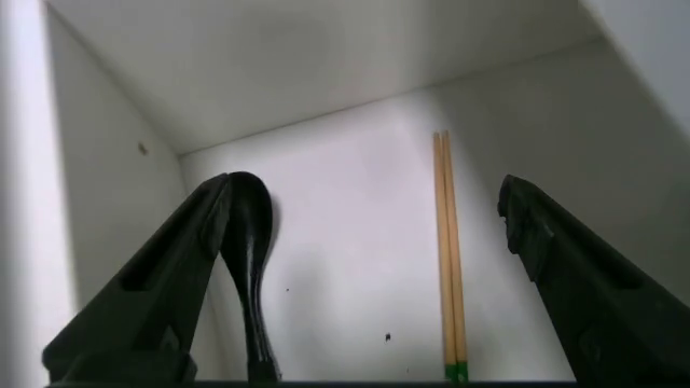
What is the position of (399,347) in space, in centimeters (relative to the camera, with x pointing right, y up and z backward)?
(3.8, -10.0, -22.9)

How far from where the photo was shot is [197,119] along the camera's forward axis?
227 mm

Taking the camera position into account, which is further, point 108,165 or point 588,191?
point 588,191

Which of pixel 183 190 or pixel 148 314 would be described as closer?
pixel 148 314

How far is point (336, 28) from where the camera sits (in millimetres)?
197

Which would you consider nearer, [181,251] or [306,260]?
[181,251]

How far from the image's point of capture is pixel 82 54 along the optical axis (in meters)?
0.152

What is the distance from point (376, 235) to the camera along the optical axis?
0.254 m

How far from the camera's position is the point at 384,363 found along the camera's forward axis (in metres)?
0.225

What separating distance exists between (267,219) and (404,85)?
14.7 centimetres

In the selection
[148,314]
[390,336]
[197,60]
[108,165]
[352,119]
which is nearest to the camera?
[148,314]

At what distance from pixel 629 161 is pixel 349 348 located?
0.849 feet

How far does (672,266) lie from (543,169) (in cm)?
11.0

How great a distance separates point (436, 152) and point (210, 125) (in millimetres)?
167

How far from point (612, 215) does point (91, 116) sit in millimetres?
337

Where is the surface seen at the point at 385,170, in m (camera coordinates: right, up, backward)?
(0.034, 0.018, -0.270)

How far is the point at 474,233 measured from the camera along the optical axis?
257 mm

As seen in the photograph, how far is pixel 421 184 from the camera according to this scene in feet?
0.879

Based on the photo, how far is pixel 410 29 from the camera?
216 millimetres

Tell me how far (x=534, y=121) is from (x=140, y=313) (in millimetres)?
308

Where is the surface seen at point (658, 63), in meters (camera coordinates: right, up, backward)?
(0.076, 0.032, -0.083)

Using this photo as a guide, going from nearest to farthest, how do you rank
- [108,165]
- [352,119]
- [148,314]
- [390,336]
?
[148,314], [108,165], [390,336], [352,119]

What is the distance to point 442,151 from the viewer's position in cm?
27.6
